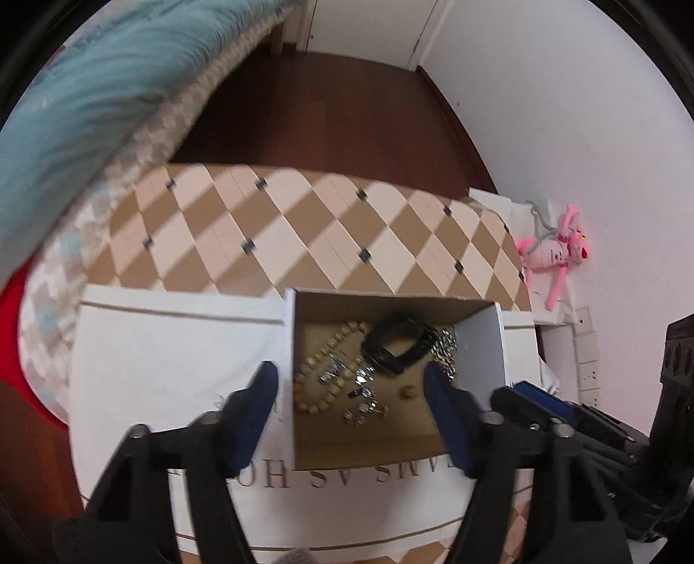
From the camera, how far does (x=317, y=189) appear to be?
0.294m

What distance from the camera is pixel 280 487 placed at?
7.20 inches

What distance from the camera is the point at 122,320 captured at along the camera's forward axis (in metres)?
0.194

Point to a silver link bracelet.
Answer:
(447, 347)

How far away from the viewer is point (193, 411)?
188mm

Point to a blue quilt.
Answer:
[86,96]

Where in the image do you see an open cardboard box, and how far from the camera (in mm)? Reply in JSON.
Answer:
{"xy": [478, 347], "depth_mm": 229}

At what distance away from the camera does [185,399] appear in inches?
7.48

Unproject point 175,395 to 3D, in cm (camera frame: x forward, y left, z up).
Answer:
(18.8, 15.4, -8.9)

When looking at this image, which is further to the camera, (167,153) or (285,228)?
(167,153)

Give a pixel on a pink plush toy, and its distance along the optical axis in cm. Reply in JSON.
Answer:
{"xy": [559, 250], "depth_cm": 60.5}

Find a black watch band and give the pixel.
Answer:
[397, 342]

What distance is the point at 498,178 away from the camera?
3.157 feet

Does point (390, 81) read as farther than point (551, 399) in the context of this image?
Yes

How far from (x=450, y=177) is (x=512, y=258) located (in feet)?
2.925

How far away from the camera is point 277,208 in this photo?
0.274 m

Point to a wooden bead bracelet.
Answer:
[330,382]

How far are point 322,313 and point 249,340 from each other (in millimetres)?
71

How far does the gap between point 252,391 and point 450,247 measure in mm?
290

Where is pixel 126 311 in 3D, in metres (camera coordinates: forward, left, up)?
(0.198, 0.223, -0.016)

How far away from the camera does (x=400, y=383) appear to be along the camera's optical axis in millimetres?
239

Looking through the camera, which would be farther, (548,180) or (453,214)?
(548,180)

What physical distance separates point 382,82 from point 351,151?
86.0 centimetres
